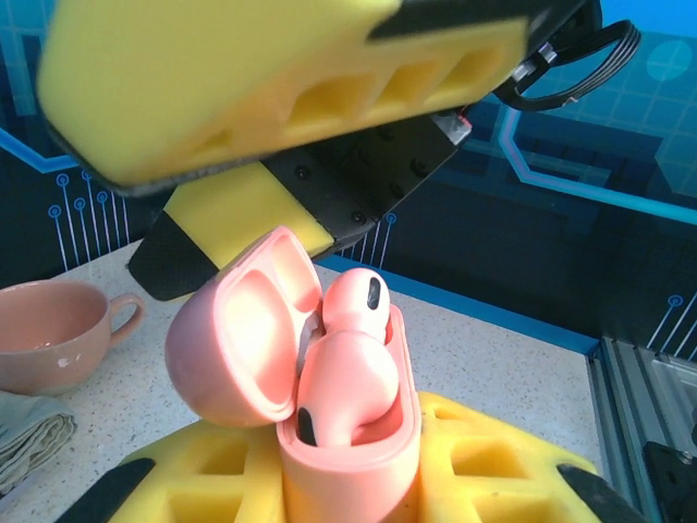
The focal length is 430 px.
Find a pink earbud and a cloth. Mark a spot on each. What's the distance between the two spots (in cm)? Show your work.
Pink earbud: pixel (350, 378), depth ≈ 5.7 cm
Cloth: pixel (37, 425), depth ≈ 31.9 cm
Gap across the image ≈ 26.0 cm
Depth gap = 31.9 − 5.7 = 26.2 cm
Distance = √(gap across the image² + depth gap²) = √(26.0² + 26.2²) = 36.9 cm
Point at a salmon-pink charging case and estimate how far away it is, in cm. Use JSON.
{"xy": [272, 300], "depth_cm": 7.2}
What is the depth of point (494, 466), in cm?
6.5
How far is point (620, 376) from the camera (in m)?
0.56
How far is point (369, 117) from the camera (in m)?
0.06
